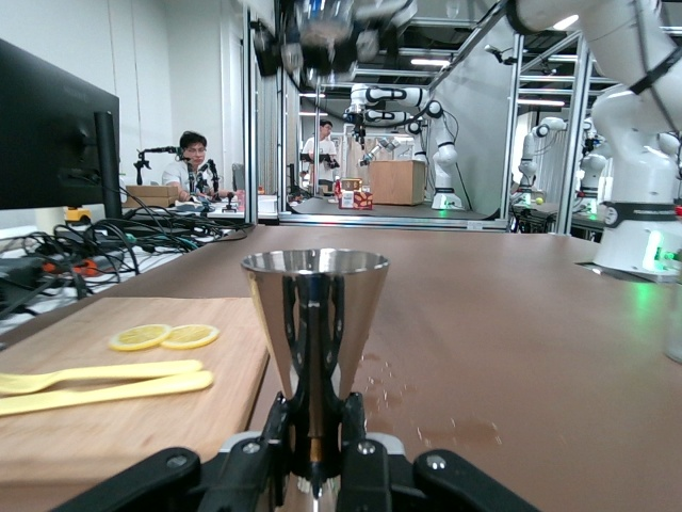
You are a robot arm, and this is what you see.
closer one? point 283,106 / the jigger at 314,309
That would be the jigger at 314,309.
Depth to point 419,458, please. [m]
Looks like 0.113 m.
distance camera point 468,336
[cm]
It's 49.1 cm away.
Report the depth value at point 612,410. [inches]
13.2 in or so.
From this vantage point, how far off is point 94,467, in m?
About 0.241 m from the camera.
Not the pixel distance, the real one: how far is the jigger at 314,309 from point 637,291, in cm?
Estimated: 81.4 cm.
